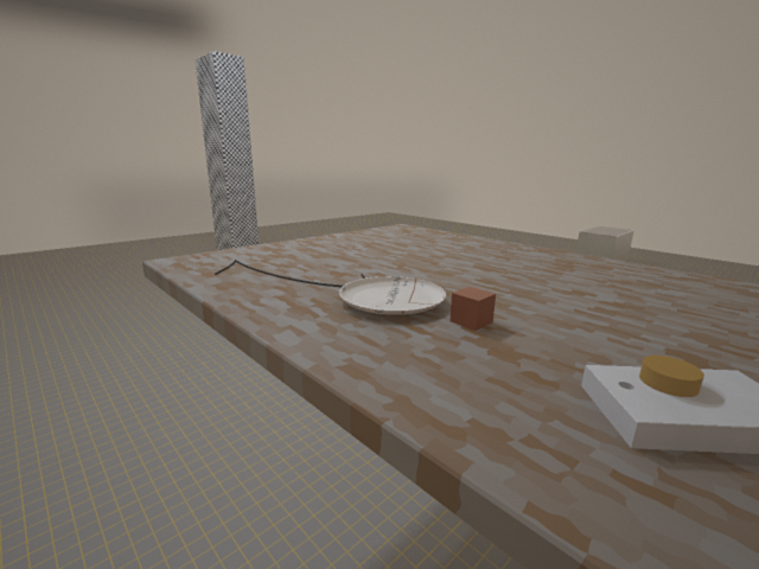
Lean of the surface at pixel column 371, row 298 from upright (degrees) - 90 deg
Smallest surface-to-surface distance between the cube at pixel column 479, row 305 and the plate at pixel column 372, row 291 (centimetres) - 2.2 cm
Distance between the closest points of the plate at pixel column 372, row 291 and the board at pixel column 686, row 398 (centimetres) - 17.5 cm
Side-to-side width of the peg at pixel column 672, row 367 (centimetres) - 3.6 cm
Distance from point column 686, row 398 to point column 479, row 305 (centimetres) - 18.5 cm
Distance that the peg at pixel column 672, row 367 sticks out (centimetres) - 1.3 cm
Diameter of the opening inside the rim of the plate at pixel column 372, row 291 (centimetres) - 13.0 cm
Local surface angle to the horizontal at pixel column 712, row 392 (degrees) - 0 deg
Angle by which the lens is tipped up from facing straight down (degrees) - 72 deg
